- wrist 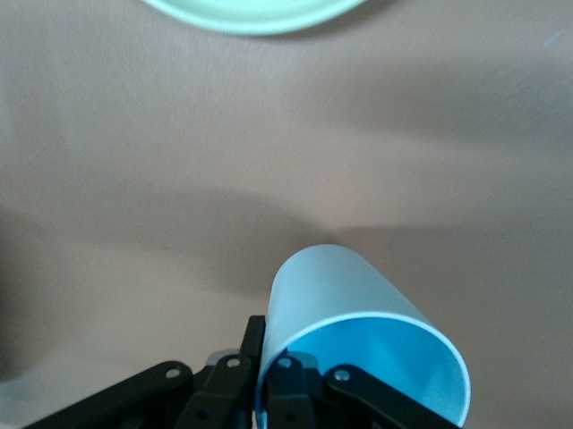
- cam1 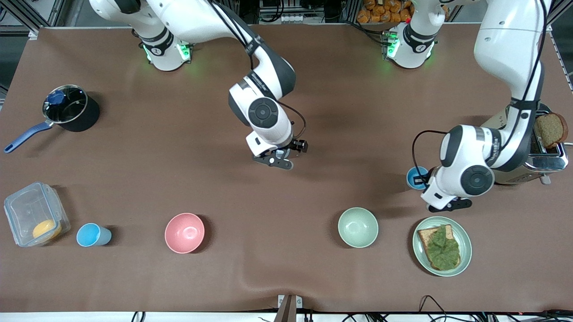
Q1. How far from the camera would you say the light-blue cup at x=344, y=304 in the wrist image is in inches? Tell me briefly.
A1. Around 4.8 inches.

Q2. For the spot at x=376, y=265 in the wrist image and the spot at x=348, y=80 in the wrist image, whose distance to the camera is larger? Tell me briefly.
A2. The spot at x=376, y=265 in the wrist image is further.

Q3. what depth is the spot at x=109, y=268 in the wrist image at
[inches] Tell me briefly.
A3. That's 10.2 inches.

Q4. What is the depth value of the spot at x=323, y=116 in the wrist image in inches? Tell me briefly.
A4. Roughly 7.4 inches.

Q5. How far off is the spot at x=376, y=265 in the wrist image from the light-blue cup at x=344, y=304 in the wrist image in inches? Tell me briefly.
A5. I'd say 4.1 inches.

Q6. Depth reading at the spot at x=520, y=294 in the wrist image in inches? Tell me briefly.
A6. Somewhere near 8.3 inches.

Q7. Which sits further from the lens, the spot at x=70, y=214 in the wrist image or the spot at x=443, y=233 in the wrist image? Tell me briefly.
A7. The spot at x=70, y=214 in the wrist image, I'd say.

